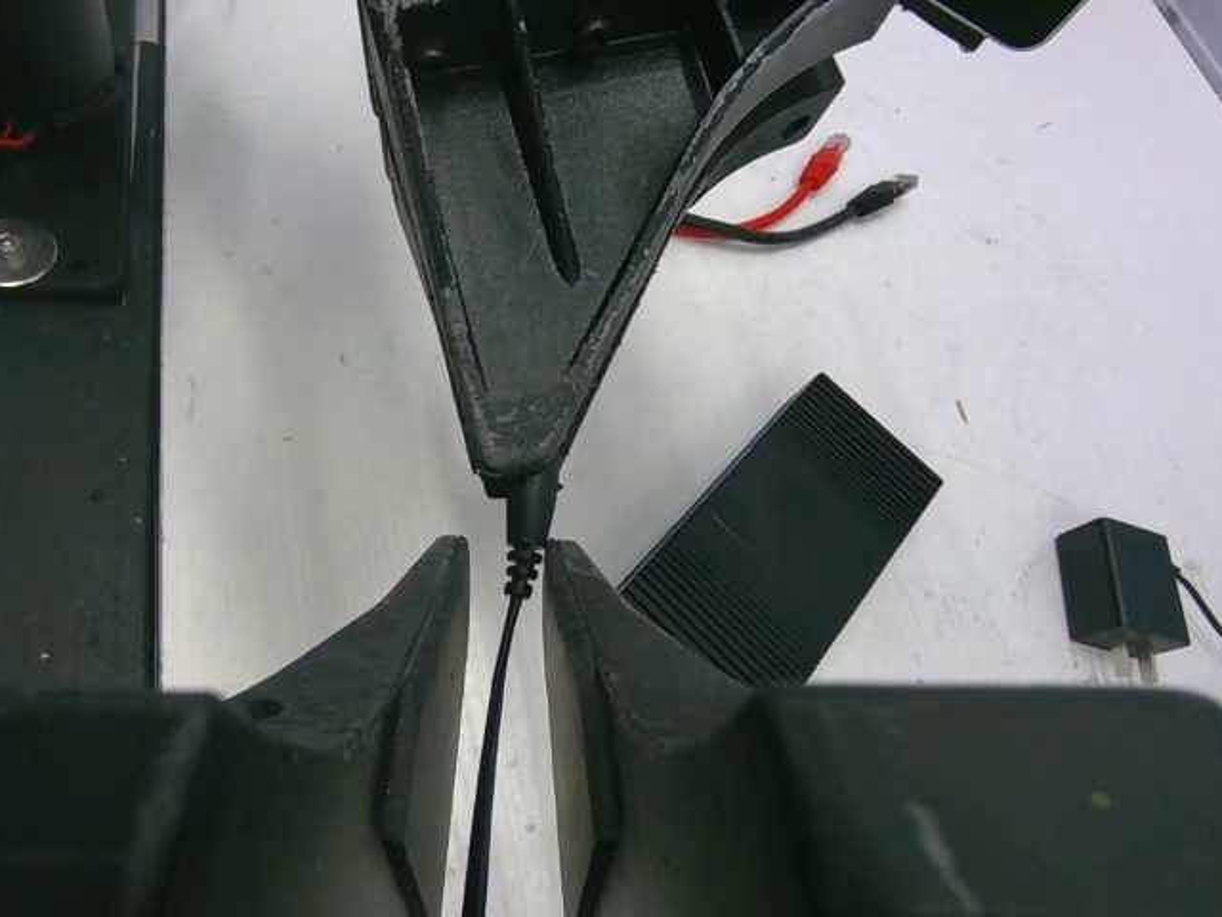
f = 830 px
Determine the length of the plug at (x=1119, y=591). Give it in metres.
0.062
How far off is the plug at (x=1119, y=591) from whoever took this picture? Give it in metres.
0.329
